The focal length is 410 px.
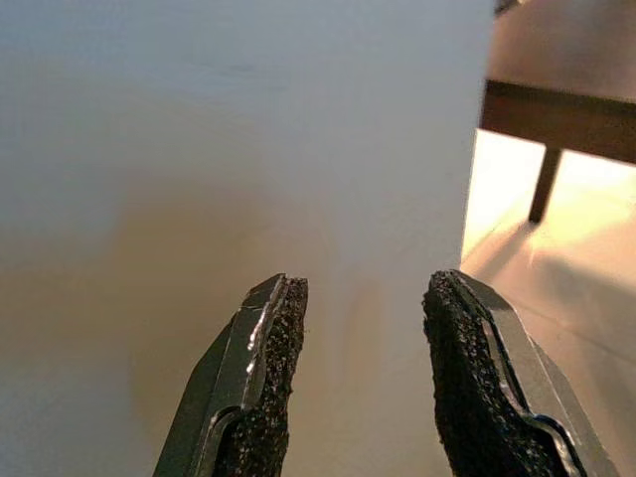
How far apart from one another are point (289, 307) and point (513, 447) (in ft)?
0.172

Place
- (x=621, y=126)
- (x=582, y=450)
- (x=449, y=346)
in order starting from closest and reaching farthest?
(x=582, y=450) → (x=449, y=346) → (x=621, y=126)

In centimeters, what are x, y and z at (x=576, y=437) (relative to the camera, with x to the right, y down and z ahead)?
(3.8, 3.0, 6.1)

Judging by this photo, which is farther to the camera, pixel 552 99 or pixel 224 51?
pixel 552 99

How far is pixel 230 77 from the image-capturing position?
4.22 inches

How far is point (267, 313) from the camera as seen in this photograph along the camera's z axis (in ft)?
0.285

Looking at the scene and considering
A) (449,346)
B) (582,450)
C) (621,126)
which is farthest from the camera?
(621,126)

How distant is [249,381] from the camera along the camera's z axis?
0.235 feet

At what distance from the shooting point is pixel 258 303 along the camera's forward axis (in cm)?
8.9

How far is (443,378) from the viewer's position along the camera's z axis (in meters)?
0.087

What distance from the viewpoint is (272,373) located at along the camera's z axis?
7.9cm

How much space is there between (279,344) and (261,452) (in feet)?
0.070

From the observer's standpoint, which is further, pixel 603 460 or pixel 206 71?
pixel 206 71

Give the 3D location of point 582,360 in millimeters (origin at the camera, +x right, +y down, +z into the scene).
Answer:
(538, 252, 841)

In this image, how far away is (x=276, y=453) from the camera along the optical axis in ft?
0.256

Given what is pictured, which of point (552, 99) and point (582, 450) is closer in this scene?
point (582, 450)

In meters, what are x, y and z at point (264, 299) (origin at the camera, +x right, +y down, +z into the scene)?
(-0.013, 0.014, 0.091)

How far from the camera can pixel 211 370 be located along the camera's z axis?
74 millimetres

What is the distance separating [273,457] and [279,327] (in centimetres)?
2.5

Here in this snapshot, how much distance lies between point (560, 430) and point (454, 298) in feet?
0.110

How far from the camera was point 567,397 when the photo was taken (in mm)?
66

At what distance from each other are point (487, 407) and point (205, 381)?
49 mm

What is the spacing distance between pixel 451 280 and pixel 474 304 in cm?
1.3
